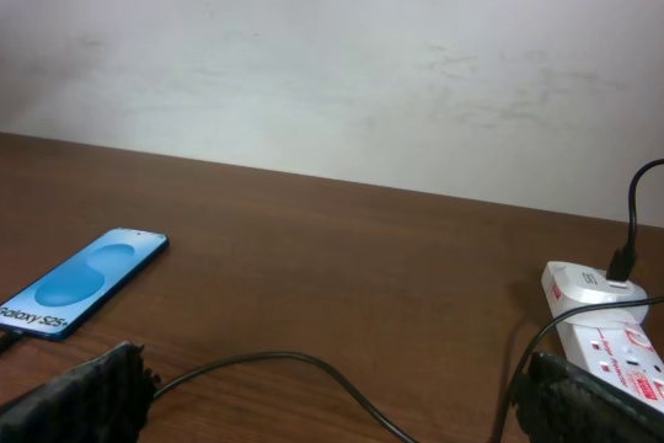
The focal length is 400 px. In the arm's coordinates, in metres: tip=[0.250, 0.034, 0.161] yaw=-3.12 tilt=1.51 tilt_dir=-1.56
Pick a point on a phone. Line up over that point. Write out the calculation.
Phone: at (47, 311)
Spot straight below the gripper: below the picture
Error right in the picture ≈ -0.234 m
Error up in the picture ≈ 0.187 m
Picture right, in the arm's axes = (cos(yaw), sin(yaw)) = (cos(-3.12), sin(-3.12)) = (-1.000, -0.022)
Picture up, in the arm's axes = (-sin(yaw), cos(yaw)) = (0.022, -1.000)
Move = error right × picture right + error up × picture up = -0.234 × (-1.000, -0.022) + 0.187 × (0.022, -1.000) = (0.238, -0.182) m
Goal = tip + move = (0.250, 0.034) + (0.238, -0.182) = (0.488, -0.148) m
Distance to move = √(0.238² + (-0.182)²) = 0.300 m
Already lined up (within 0.02 m)? 0.300 ≥ 0.02, so no
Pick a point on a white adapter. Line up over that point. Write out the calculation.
White adapter: at (606, 345)
Spot straight below the gripper: below the picture
Error right in the picture ≈ 0.223 m
Error up in the picture ≈ 0.164 m
Picture right, in the arm's axes = (cos(yaw), sin(yaw)) = (cos(-3.12), sin(-3.12)) = (-1.000, -0.022)
Picture up, in the arm's axes = (-sin(yaw), cos(yaw)) = (0.022, -1.000)
Move = error right × picture right + error up × picture up = 0.223 × (-1.000, -0.022) + 0.164 × (0.022, -1.000) = (-0.219, -0.169) m
Goal = tip + move = (0.250, 0.034) + (-0.219, -0.169) = (0.031, -0.135) m
Distance to move = √((-0.219)² + (-0.169)²) = 0.277 m
Already lined up (within 0.02 m)? 0.277 ≥ 0.02, so no
